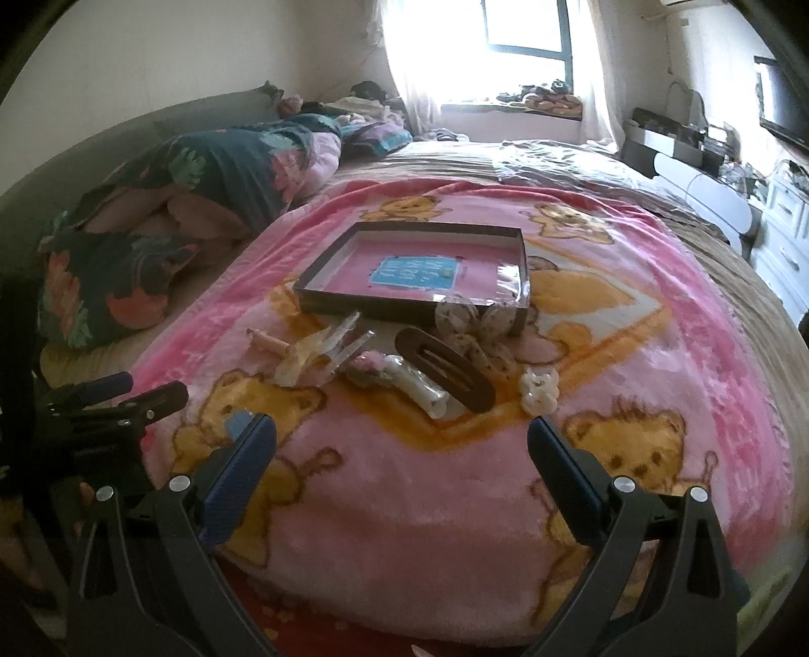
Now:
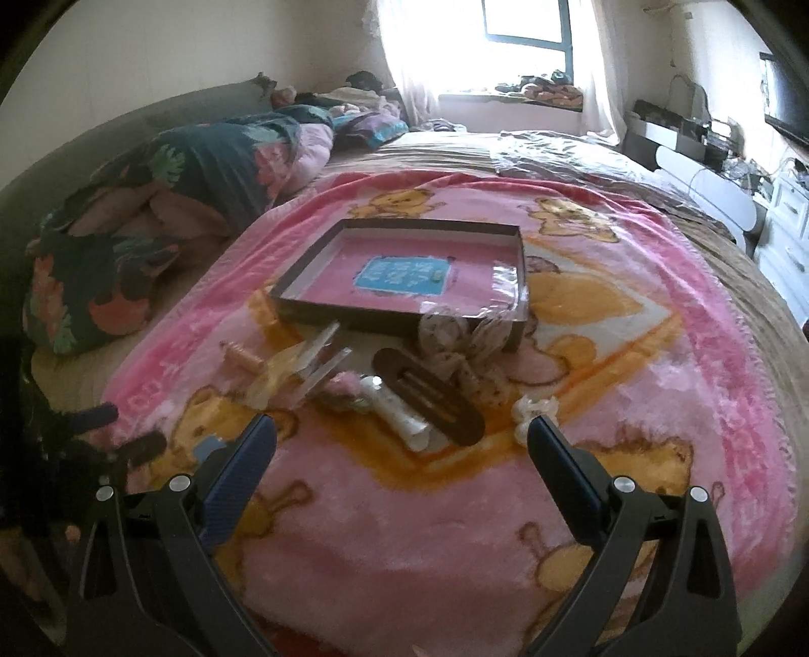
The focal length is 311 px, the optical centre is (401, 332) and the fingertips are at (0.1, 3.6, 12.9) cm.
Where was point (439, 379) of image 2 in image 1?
[455, 353]
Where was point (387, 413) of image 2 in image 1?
[408, 385]
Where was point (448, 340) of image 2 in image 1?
[460, 324]
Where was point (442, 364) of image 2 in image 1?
[456, 344]
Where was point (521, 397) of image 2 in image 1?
[526, 372]
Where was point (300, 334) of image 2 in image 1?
[322, 323]
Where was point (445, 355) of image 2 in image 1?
[458, 336]
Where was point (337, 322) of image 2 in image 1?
[358, 311]
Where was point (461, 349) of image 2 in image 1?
[472, 332]
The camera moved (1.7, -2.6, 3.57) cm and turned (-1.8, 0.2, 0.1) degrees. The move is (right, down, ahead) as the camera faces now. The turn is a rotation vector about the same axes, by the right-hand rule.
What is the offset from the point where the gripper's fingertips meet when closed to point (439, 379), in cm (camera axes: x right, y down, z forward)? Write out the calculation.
In image 1: (455, 353)
Lens distortion: small
Without the rotation = (455, 353) rotated by (1.8, -0.2, -0.1) degrees = (454, 343)
Shift in y = 343 − 379 = -36 px
Pixels from centre = 343 − 332 = 11 px
Depth = (focal length × move down − pixels from centre × move ahead) ÷ shift = (311 × (-2.6) − 11 × 3.57) ÷ (-36) = (-808.6 − 39.27) ÷ (-36) = -847.87 ÷ (-36) = 23.6 cm
Right of the camera = (x − centre x) × depth ÷ focal length = (439 − 401) × 23.6 ÷ 311 = 2.9 cm
Down from the camera = (y − centre y) × depth ÷ focal length = (379 − 332) × 23.6 ÷ 311 = 3.6 cm
From the fingertips = (right, down, depth) − fingertips = (2.9, 3.6, 23.6) − (0.1, 3.6, 12.9) = (2.8, 0.0, 10.7) cm
Would closing now pinch that exact spot? no
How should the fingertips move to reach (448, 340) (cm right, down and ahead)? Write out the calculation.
In image 1: (460, 324)
Lens distortion: small
Without the rotation = (460, 324) rotated by (1.8, -0.2, -0.1) degrees = (459, 314)
Shift in y = 314 − 340 = -26 px
Pixels from centre = 314 − 332 = -18 px
Depth = (focal length × move down − pixels from centre × move ahead) ÷ shift = (311 × (-2.6) − (-18) × 3.57) ÷ (-26) = (-808.6 − (-64.26)) ÷ (-26) = -744.34 ÷ (-26) = 28.6 cm
Right of the camera = (x − centre x) × depth ÷ focal length = (448 − 401) × 28.6 ÷ 311 = 4.3 cm
Down from the camera = (y − centre y) × depth ÷ focal length = (340 − 332) × 28.6 ÷ 311 = 0.7 cm
From the fingertips = (right, down, depth) − fingertips = (4.3, 0.7, 28.6) − (0.1, 3.6, 12.9) = (4.2, -2.9, 15.7) cm
Would closing now pinch that exact spot? no
